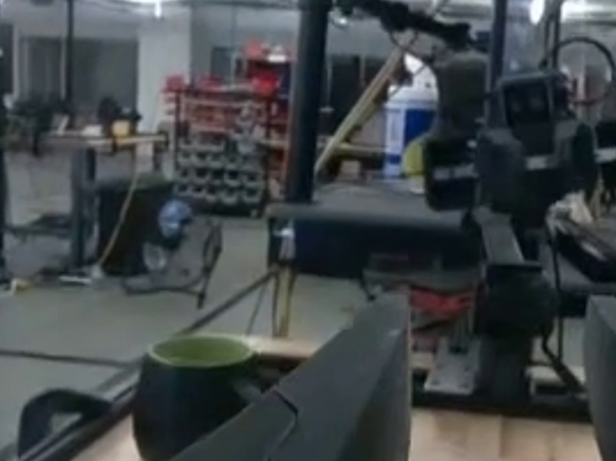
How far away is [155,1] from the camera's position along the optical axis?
592.9 centimetres

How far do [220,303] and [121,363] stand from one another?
33.50 inches

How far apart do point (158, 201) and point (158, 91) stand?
131.2 cm

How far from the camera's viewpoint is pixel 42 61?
19.337ft

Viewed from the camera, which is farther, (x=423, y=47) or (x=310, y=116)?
(x=423, y=47)

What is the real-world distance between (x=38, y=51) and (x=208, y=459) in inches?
247.31

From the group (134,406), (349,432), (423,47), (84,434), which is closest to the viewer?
(349,432)

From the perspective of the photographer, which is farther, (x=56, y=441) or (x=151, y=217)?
(x=151, y=217)

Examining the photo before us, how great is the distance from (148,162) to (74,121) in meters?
0.636

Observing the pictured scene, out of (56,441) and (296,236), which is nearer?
(56,441)

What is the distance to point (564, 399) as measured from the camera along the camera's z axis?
2.611ft

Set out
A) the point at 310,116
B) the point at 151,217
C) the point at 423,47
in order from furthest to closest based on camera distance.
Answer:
the point at 151,217, the point at 423,47, the point at 310,116

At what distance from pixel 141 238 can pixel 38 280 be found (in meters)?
0.617

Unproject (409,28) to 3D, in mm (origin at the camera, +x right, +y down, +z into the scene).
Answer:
(197, -391, 1420)

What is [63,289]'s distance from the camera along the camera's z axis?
14.387ft

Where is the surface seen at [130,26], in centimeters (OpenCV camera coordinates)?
(-133.6, -157.4, 596.6)

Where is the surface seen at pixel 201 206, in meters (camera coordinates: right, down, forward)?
(-0.705, -0.172, 5.335)

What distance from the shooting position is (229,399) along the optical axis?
0.655 metres

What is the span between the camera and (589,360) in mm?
99

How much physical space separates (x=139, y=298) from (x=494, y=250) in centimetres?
369.1

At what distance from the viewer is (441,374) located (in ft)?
2.830

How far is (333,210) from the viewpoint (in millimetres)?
1287

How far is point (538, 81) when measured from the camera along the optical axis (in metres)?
0.589
